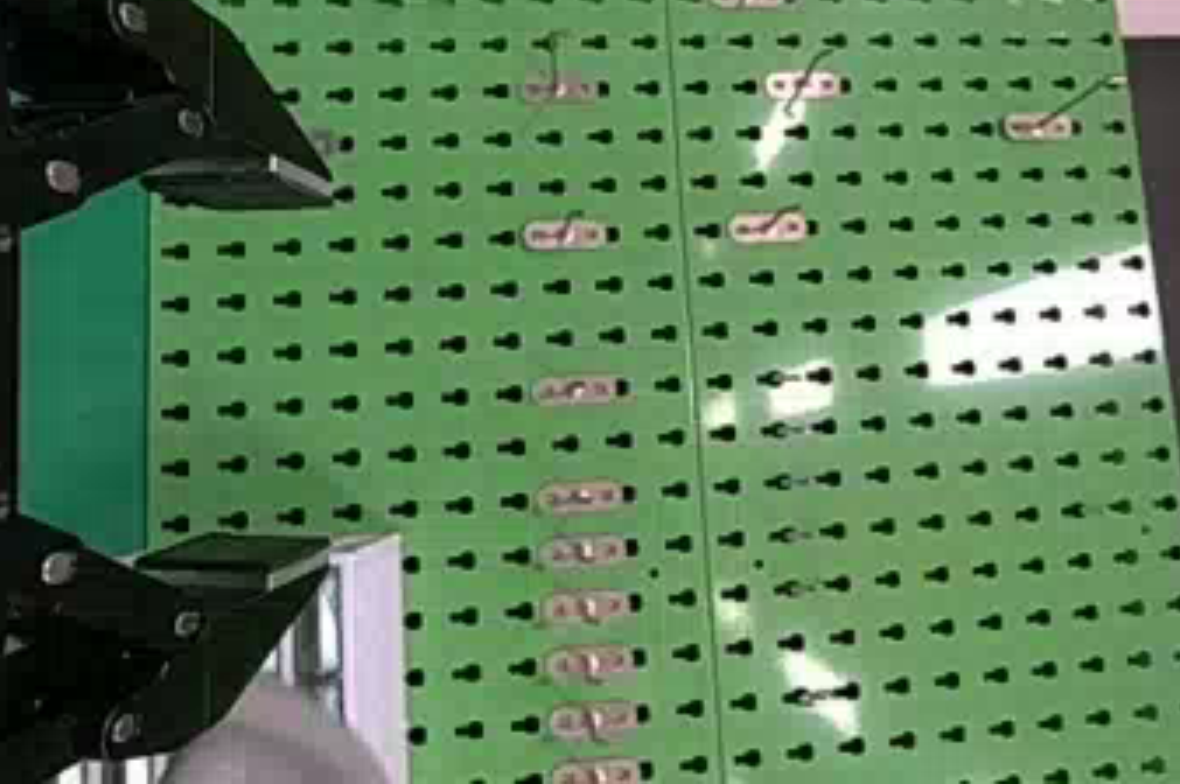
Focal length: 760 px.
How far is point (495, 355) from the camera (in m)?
0.706
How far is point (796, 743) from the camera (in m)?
0.690
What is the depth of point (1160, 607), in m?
0.740
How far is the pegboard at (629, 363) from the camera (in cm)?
74.1
